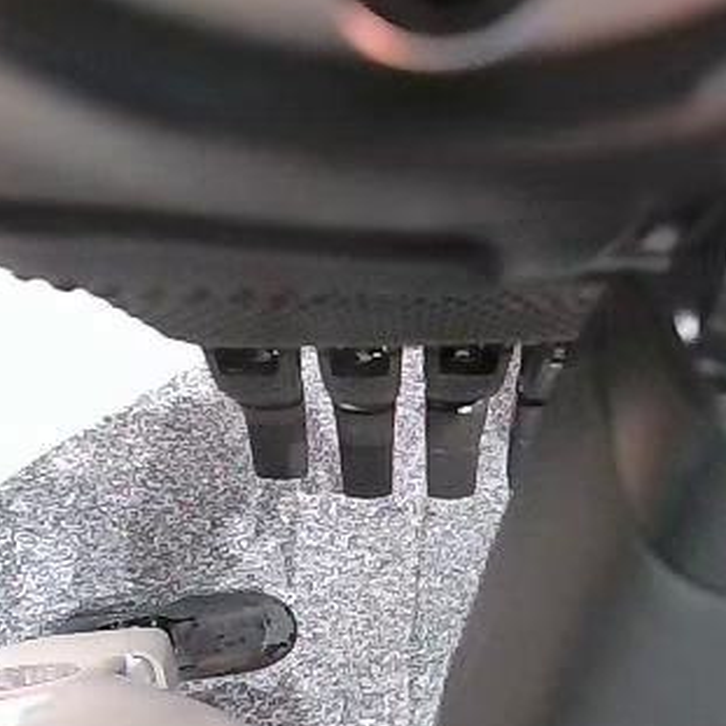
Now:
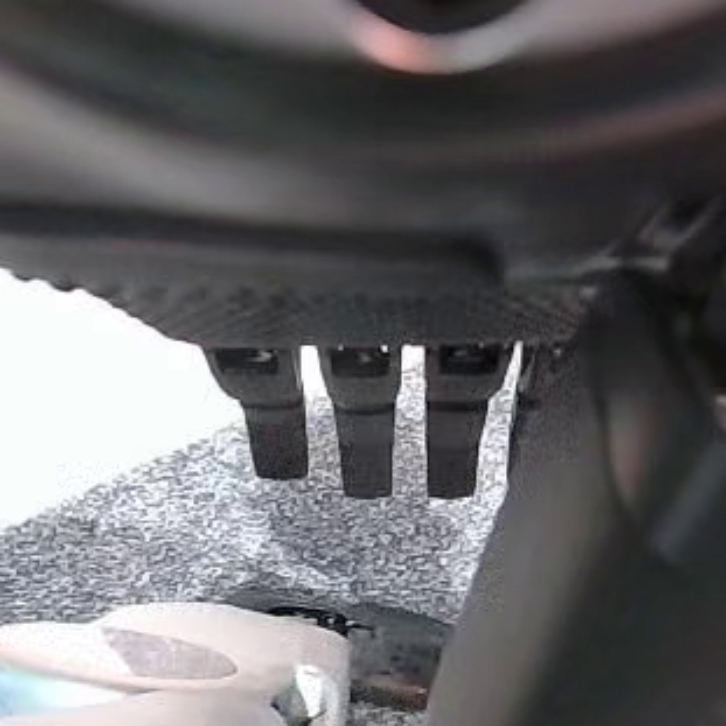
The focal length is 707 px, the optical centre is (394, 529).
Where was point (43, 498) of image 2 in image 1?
out of view
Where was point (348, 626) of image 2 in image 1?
[169, 623]
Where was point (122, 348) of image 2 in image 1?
out of view
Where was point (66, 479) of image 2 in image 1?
out of view
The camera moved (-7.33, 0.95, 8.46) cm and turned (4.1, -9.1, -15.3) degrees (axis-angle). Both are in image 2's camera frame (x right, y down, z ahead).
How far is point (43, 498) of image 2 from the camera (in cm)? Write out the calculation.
In image 1: out of view, so can't triangulate
Estimated depth ≈ 48.1 cm
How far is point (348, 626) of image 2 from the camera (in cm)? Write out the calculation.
In image 1: (169, 623)
Lens distortion: small
With the camera's turn undone = (169, 623) rotated by (-4.1, 9.1, 15.3) degrees = (262, 623)
Disparity in x = 262 - 348 = -86 px
Pixels from centre = 262 - 394 = -132 px
Depth = (focal length × move right - pixels from centre × move ahead) / disparity = (707 × (-7.33) - (-132) × 8.46) / (-86) = (-5182.31 - (-1116.72)) / (-86) = -4065.59 / (-86) = 47.3 cm
